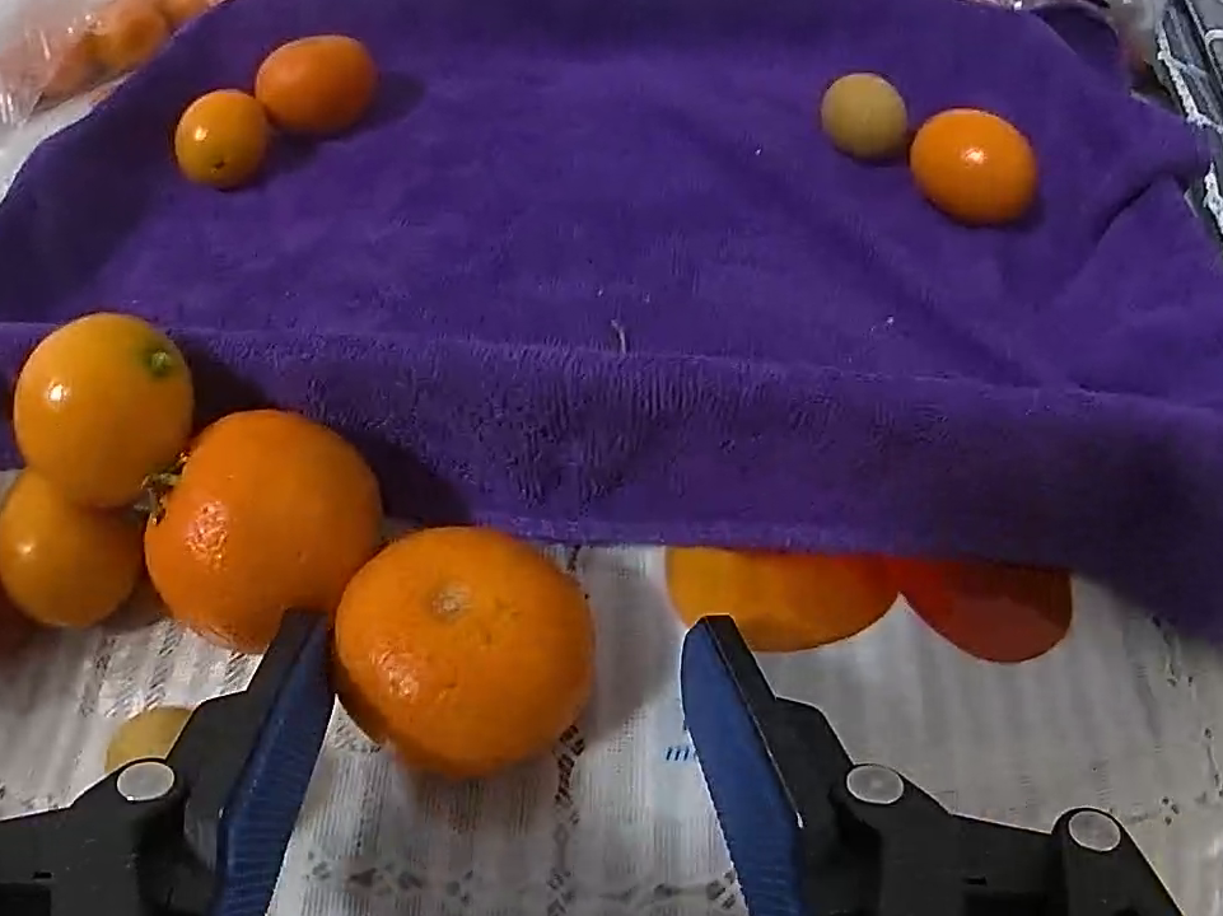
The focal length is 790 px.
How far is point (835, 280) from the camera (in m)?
0.175
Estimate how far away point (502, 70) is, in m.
0.263
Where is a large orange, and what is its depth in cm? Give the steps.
Location: (466, 646)
Opposite edges: (336, 652), (593, 652)
Apparent size = 593 − 336 = 257 px
Physical size ≈ 3.7 cm
Distance from the camera = focal length × physical size / apparent size = 790 × 3.7 / 257 = 11.4 cm
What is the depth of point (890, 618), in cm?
12.6
